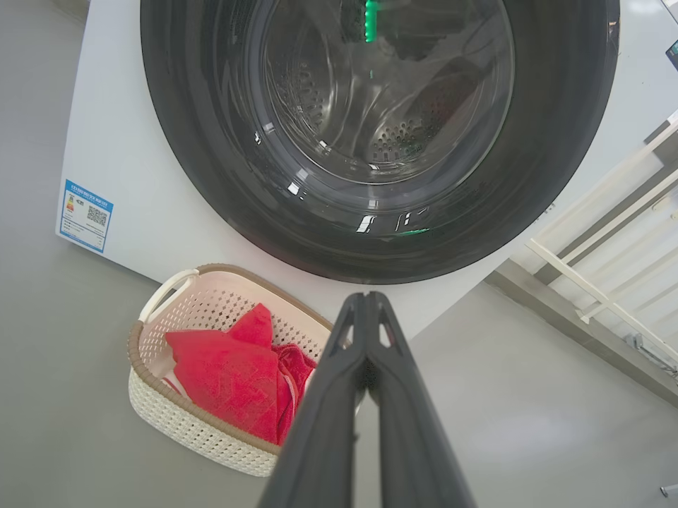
The camera's distance to the basket near column 195, row 424 comes out to 14.2 in.
The camera's distance to the door near column 195, row 176 comes out to 16.8 in.
The camera's distance to the point at column 607, row 144 comes out to 15.1 in.
The camera's distance to the point at column 190, row 106 comes out to 14.9 in.
The camera's distance to the point at column 54, row 449 comes out to 15.1 in.
